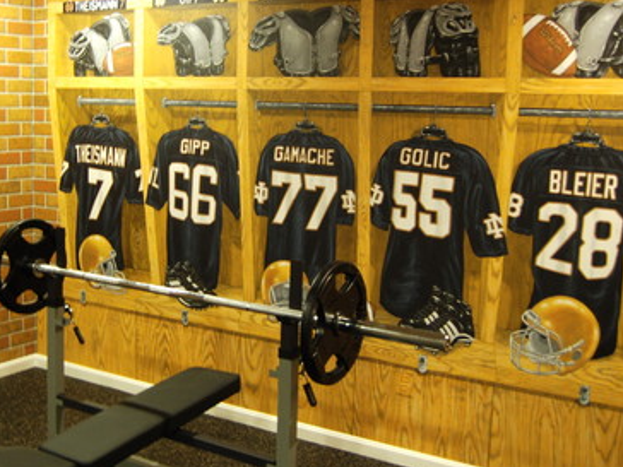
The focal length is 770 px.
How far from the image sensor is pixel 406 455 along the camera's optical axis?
3915mm

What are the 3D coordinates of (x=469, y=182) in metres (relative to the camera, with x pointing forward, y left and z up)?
(3.58, -0.71, 0.23)

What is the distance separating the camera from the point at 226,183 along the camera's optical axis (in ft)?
13.6

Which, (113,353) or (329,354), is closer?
(329,354)

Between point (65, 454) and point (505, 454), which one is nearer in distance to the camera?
point (65, 454)

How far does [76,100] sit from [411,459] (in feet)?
9.16

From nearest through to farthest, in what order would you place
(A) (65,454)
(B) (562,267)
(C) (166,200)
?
(A) (65,454) < (B) (562,267) < (C) (166,200)

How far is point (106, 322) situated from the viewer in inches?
185

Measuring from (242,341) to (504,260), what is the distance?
147 centimetres

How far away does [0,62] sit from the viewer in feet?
14.7

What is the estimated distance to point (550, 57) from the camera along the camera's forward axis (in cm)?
340

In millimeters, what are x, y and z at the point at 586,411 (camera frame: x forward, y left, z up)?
(3550, -1177, -764)

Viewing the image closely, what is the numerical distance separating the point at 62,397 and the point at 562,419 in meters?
2.20

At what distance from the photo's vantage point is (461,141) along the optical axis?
3.67 metres

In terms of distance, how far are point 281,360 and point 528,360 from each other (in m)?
1.30

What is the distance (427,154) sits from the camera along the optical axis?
3.64 meters

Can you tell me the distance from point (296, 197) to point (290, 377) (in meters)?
1.31

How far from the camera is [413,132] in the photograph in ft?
12.2

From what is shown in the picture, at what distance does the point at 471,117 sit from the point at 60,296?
6.68 ft

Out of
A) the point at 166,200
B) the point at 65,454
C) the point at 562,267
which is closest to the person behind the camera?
the point at 65,454

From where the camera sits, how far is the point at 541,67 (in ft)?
11.2

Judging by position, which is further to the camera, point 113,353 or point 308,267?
point 113,353

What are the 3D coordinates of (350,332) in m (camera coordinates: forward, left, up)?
(2.76, -0.13, -0.34)
